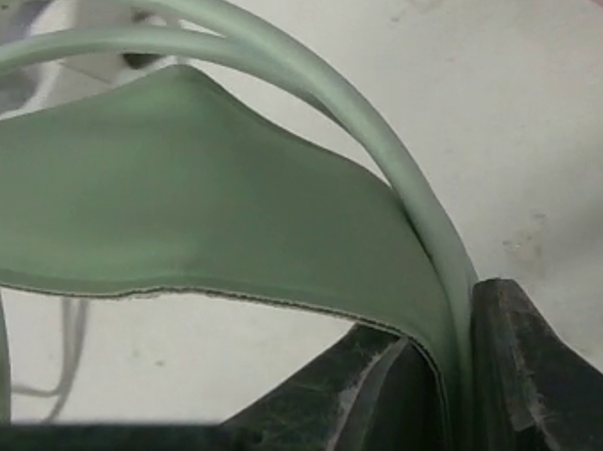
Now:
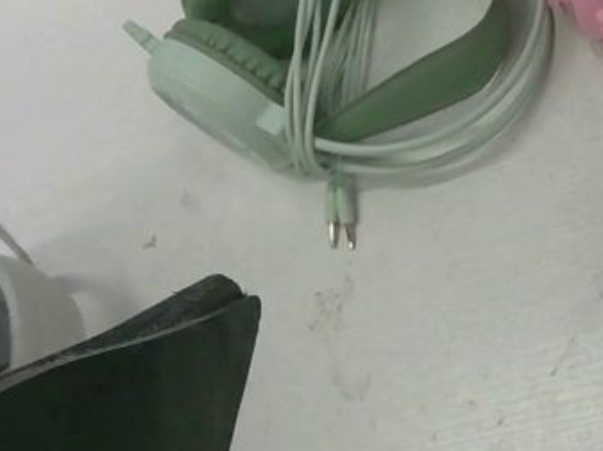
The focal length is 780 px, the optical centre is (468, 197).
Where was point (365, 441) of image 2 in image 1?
out of view
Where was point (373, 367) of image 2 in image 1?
out of view
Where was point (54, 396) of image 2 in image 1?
on the gripper
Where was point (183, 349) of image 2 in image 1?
on the gripper
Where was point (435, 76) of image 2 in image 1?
out of view
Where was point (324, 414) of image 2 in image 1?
hidden
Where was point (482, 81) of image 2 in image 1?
out of view
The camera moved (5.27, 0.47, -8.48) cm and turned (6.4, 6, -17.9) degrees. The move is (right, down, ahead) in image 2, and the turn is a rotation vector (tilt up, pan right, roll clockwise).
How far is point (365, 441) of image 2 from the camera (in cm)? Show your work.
Match in image 1: out of view, so can't triangulate
Estimated depth ≈ 41.1 cm
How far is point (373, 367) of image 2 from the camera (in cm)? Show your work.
Match in image 1: out of view, so can't triangulate
Estimated depth ≈ 42.2 cm
